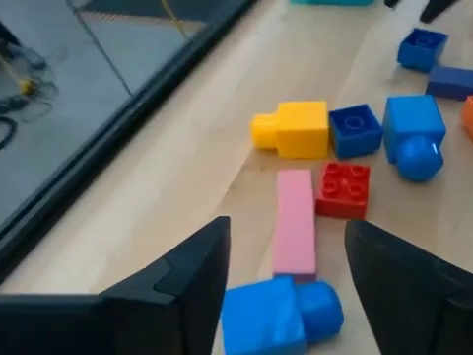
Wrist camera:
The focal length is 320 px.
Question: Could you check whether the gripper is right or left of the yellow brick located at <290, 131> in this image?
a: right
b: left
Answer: b

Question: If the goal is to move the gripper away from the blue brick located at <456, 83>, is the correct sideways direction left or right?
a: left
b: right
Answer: a

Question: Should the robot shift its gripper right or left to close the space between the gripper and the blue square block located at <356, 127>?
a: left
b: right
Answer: b

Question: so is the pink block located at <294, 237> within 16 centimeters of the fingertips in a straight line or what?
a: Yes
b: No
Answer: a

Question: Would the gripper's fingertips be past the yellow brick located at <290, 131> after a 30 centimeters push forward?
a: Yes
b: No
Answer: a

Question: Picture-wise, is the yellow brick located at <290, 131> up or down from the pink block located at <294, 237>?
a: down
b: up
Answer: b

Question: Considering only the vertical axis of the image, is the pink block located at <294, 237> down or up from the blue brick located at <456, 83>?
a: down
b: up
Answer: a

